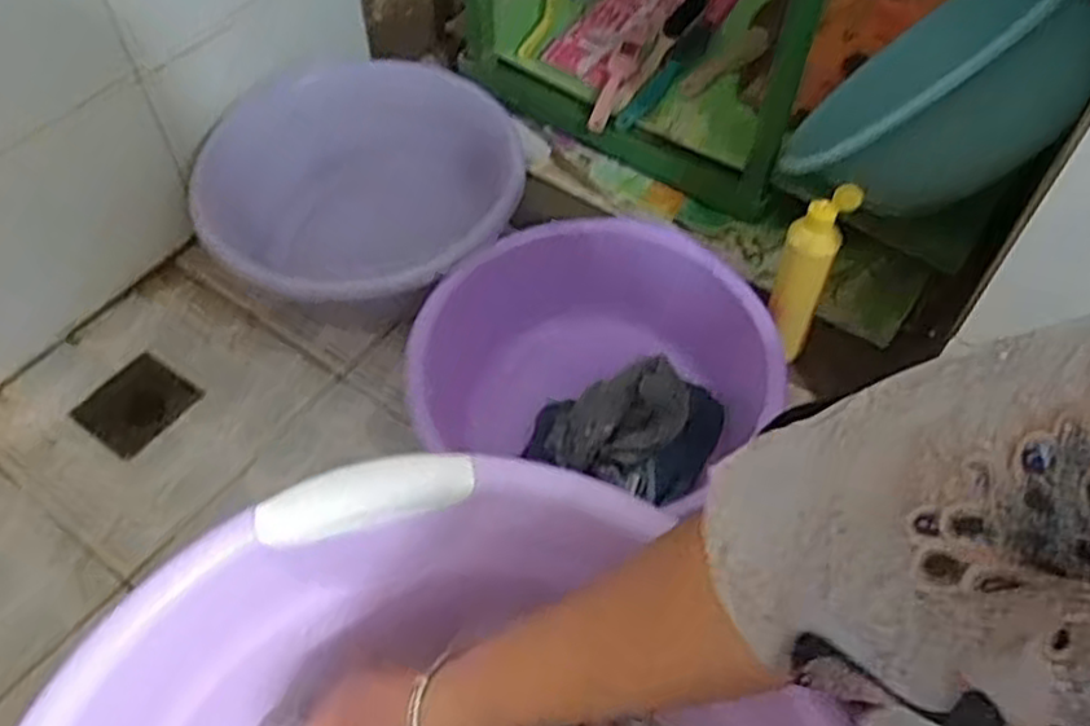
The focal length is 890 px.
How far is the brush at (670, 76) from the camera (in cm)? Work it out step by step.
Edge pixels: (710, 25), (619, 129)
True span parallel to the image plane: about 19.2 cm
Span in pixels = sqrt((710 - 619)^2 + (129 - 25)^2) = 138 px
Distance = focal length * true span / span in pixels = 890 * 19.2 / 138 = 123.8 cm
